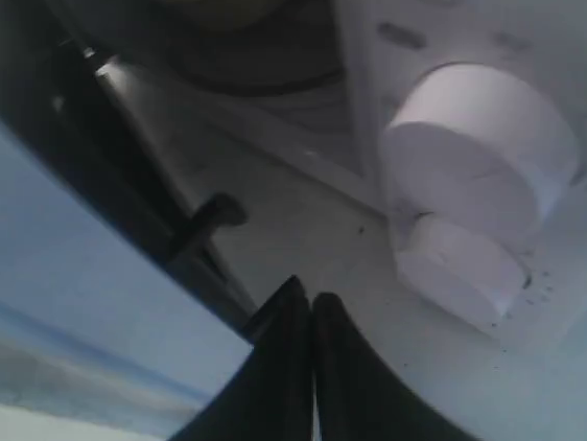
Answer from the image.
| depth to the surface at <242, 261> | 0.337 m. |
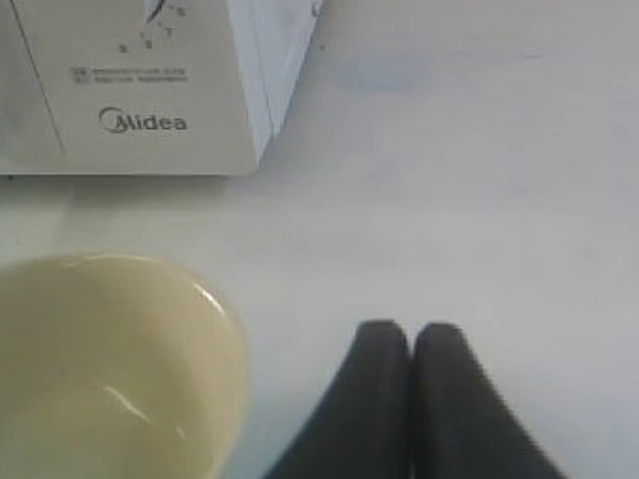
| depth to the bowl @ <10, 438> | 0.308 m. |
